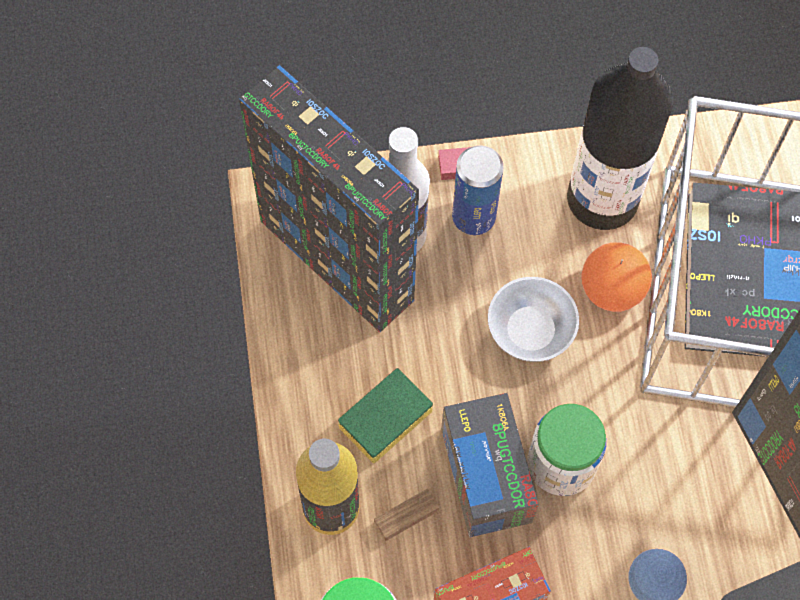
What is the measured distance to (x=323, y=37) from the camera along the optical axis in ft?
9.11

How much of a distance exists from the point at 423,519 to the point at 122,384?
982 millimetres

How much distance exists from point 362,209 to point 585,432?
345 millimetres

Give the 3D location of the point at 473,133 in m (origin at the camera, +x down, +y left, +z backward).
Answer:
(-0.300, -0.132, -2.699)

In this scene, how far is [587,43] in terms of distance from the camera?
2.77 metres

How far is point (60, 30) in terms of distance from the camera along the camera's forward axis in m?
2.78

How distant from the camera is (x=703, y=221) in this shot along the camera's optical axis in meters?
1.77

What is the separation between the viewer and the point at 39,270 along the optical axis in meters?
2.59

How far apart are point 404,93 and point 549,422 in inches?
49.19

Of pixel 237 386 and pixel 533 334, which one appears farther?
pixel 237 386

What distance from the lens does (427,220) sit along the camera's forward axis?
180.6 centimetres

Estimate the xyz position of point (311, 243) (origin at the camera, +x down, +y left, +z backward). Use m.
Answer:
(-0.064, 0.101, -1.704)

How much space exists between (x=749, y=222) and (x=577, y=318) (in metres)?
0.24

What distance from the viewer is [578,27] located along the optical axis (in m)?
2.79

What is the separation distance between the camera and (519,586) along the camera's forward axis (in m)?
1.57

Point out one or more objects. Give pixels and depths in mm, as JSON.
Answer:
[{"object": "bowl", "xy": [533, 319], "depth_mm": 1752}, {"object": "can", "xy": [477, 190], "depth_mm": 1686}]

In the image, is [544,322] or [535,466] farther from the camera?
[544,322]
